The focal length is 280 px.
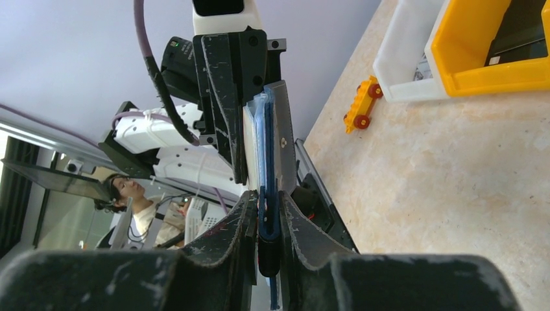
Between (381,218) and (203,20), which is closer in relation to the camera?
(203,20)

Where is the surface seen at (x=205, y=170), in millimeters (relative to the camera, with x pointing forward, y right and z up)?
(534, -132, -25)

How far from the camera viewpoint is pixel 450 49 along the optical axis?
322mm

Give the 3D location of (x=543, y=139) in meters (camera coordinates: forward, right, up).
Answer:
(0.256, 0.248, 0.017)

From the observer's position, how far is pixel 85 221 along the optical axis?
3597 mm

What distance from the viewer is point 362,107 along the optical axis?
0.54m

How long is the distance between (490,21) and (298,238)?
39.2 centimetres

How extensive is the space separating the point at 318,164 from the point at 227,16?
1.619ft

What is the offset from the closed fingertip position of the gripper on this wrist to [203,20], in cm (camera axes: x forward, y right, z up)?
(8.1, -5.5, 13.3)

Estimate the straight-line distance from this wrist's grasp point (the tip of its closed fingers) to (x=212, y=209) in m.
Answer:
0.86

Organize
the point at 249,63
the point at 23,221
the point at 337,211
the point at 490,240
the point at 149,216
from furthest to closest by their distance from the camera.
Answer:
the point at 23,221
the point at 149,216
the point at 337,211
the point at 490,240
the point at 249,63

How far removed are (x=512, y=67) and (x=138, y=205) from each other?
897 millimetres

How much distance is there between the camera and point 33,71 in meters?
0.72

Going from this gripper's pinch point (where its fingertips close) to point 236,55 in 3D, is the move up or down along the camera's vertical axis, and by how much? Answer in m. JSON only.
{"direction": "up", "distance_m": 0.101}

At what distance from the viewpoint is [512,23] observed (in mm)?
317

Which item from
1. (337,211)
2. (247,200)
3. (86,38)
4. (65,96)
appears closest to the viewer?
(247,200)

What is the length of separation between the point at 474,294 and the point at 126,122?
509mm

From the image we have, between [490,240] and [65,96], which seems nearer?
[490,240]

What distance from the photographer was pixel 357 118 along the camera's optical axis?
1.766 feet

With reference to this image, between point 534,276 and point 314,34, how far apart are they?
68.8 cm

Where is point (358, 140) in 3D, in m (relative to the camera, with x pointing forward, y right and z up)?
(0.552, 0.165, 0.034)

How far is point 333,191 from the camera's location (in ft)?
1.88

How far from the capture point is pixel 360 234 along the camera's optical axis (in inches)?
17.57

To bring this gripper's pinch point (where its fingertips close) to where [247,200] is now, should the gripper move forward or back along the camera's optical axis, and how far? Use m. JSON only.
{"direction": "back", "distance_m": 0.027}

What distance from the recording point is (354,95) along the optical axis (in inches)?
25.16

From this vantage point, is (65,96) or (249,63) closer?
(249,63)

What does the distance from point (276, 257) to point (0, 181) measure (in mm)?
4136
